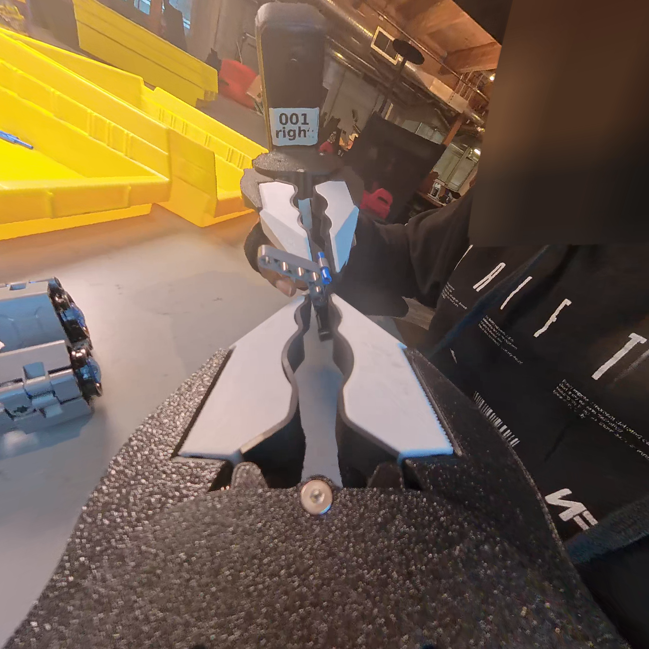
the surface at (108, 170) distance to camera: 13 inches
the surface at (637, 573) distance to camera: 6 inches
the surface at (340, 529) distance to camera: 2 inches
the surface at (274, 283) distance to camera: 8 inches
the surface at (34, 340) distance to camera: 6 inches
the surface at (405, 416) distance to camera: 3 inches
